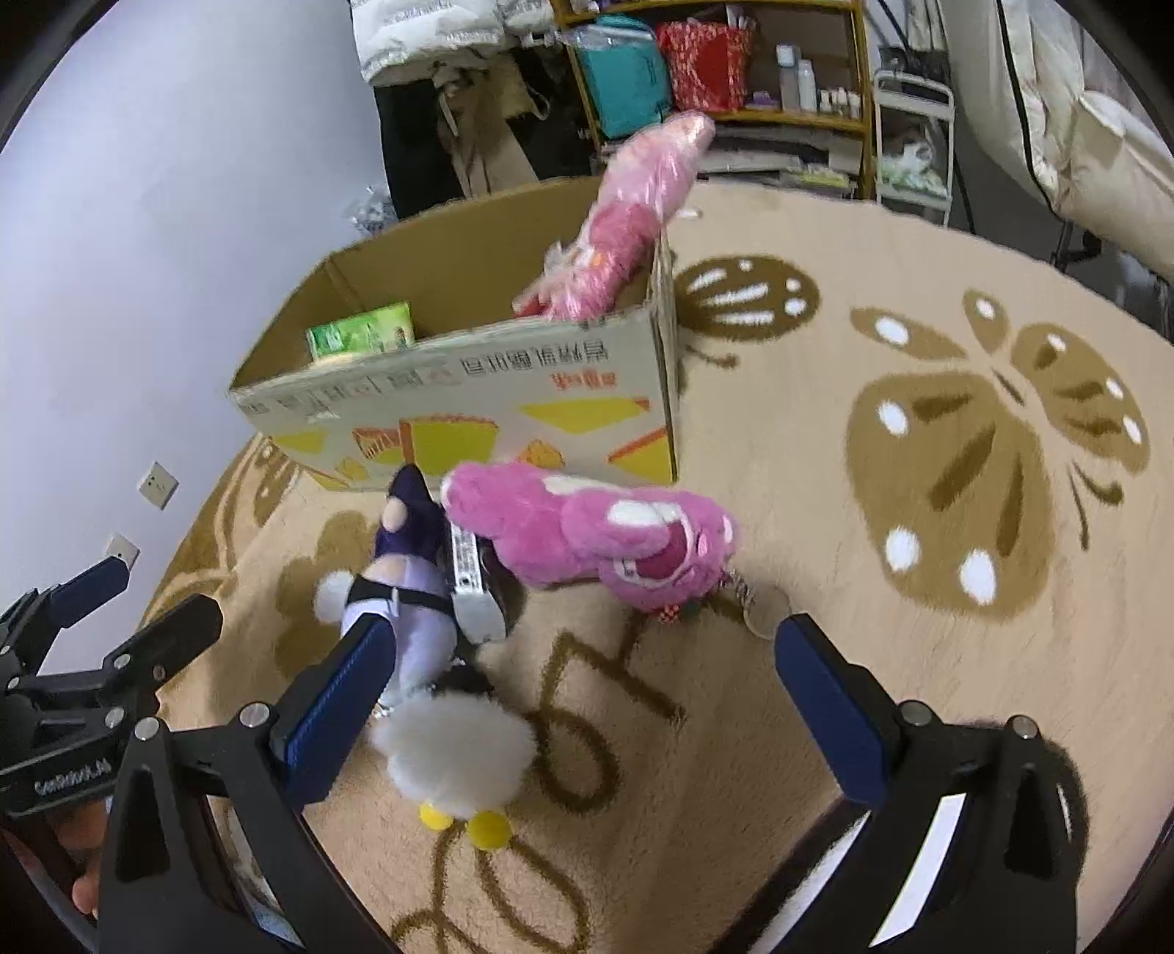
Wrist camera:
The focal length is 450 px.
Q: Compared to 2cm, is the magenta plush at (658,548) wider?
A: yes
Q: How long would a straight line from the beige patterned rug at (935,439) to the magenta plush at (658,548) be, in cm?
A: ~18.6cm
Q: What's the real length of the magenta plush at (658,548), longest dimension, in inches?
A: About 4.6in.
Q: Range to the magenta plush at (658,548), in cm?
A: Around 15.3cm.
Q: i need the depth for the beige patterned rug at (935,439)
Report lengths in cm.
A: 19.9cm from the camera.
